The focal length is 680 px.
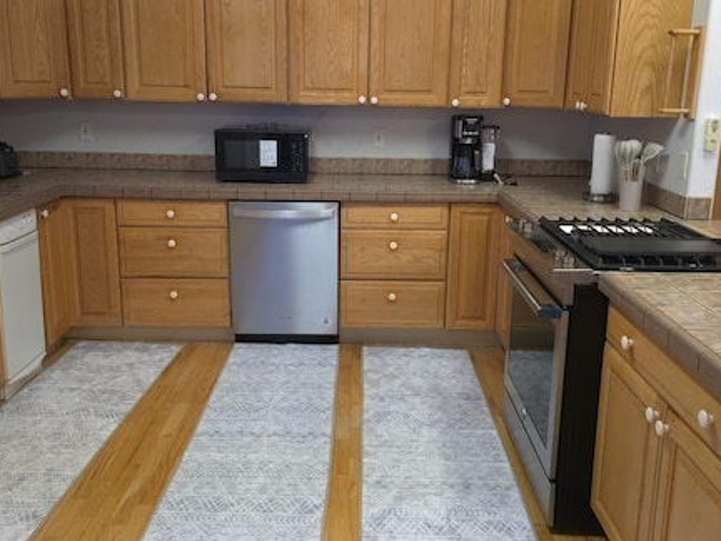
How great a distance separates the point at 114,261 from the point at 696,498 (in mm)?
3111

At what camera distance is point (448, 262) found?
3.76 metres

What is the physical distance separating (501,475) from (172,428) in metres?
1.40

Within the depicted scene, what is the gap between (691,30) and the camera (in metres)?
2.65

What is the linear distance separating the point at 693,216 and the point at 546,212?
1.95ft

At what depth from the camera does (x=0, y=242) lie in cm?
301

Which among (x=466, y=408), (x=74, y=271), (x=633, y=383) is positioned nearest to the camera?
(x=633, y=383)

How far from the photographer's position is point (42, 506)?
2.41 meters

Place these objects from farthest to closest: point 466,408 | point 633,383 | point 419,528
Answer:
1. point 466,408
2. point 419,528
3. point 633,383

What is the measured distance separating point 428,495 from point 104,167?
114 inches

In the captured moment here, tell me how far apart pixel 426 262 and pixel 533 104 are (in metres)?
1.05

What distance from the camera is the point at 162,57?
146 inches

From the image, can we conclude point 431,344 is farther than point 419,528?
Yes

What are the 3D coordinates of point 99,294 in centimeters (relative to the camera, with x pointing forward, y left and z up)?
(381, 147, -13)

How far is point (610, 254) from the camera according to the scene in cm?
220

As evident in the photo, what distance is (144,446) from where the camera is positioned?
2816mm

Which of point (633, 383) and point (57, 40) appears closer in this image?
point (633, 383)

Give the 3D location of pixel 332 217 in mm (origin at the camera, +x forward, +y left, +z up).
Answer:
(3673, 150, 289)

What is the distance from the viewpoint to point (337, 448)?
283cm

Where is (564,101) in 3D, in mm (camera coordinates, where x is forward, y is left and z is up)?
(3557, -1085, 901)

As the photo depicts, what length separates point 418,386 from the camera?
134 inches

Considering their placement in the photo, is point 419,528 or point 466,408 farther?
point 466,408

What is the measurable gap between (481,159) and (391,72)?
0.72 metres
